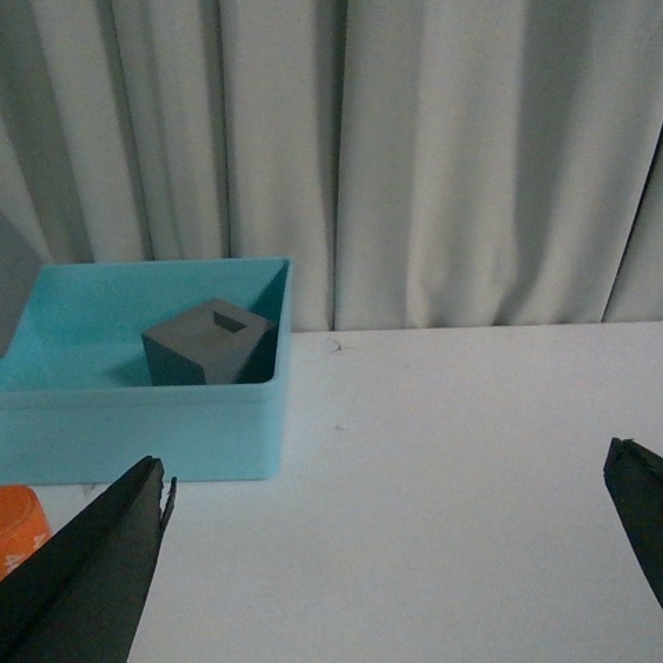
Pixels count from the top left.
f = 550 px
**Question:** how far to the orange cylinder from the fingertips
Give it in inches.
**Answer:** 11.8 inches.

